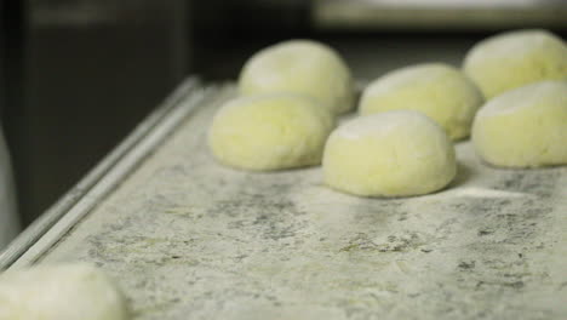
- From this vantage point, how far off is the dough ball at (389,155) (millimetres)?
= 962
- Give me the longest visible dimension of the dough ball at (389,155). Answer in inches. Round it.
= 3
